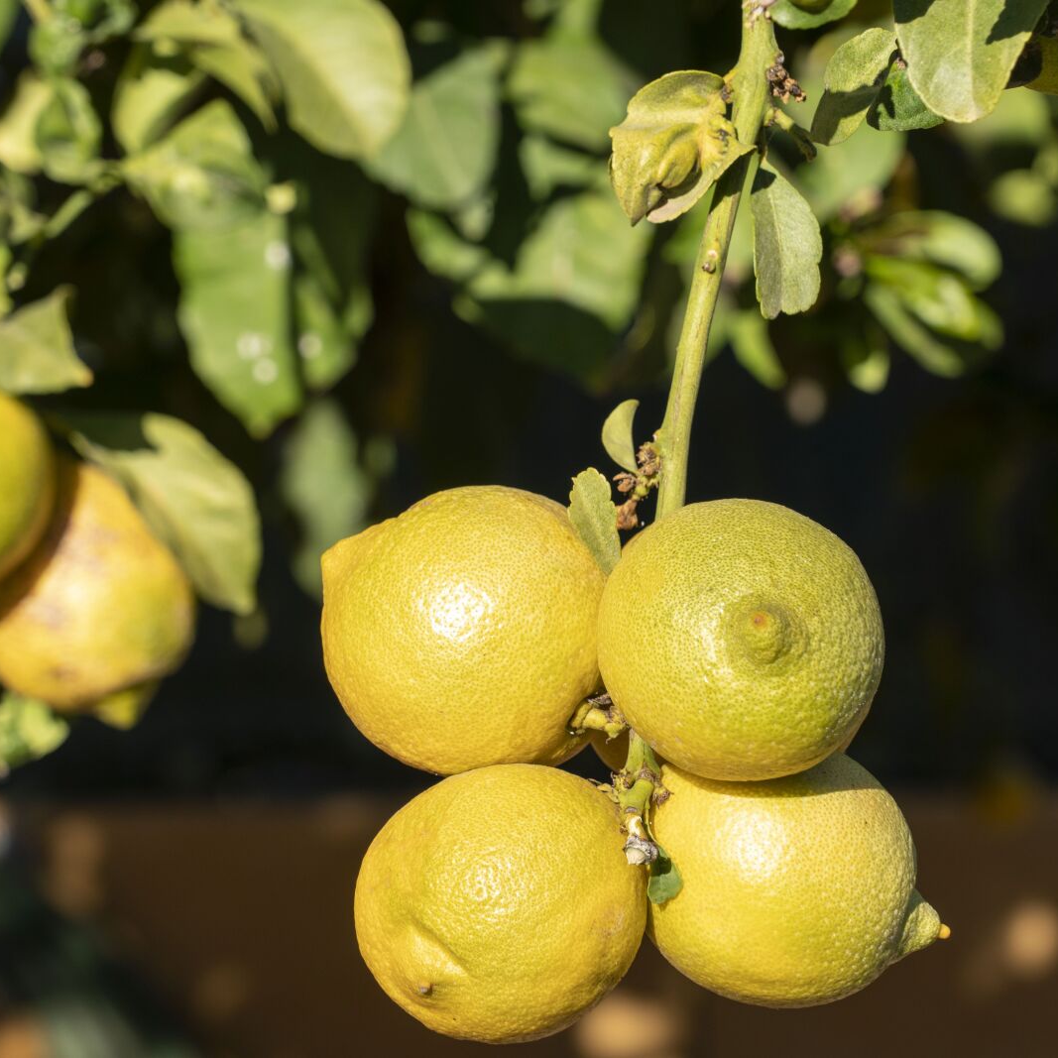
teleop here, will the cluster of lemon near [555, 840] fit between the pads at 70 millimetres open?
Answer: no
